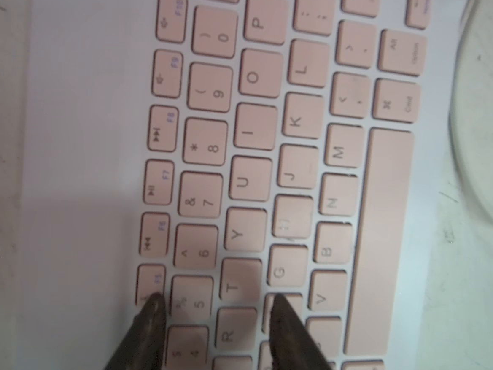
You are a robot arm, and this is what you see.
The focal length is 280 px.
**can u tell if the wireless keyboard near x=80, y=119 is left or right of gripper**
left

**How much more forward travel do the fingers need to be level with the wireless keyboard, in inches? Just the number.**
0.8

**What's the gripper-frame vertical offset between the gripper's line and the wireless keyboard, in inches?**
up: 2.2

